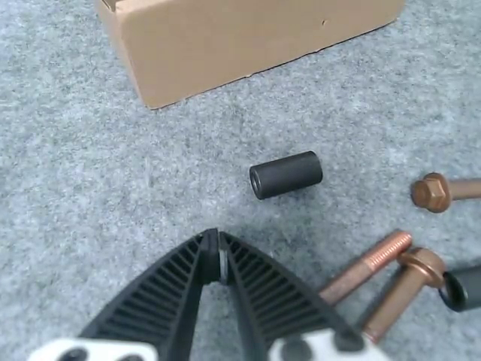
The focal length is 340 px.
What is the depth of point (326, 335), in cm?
7.4
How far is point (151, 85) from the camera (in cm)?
18.6
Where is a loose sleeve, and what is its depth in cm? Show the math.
Location: (285, 174)
Edges: (251, 184), (321, 166)
Size in pixels = sqrt((321 - 251)^2 + (184 - 166)^2) = 72 px
Actual size ≈ 3.7 cm
Depth = focal length * actual size / size in pixels = 340 * 3.7 / 72 = 17.5 cm
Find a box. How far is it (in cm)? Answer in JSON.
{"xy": [247, 37], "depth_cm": 18.8}
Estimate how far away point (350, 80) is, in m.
0.219
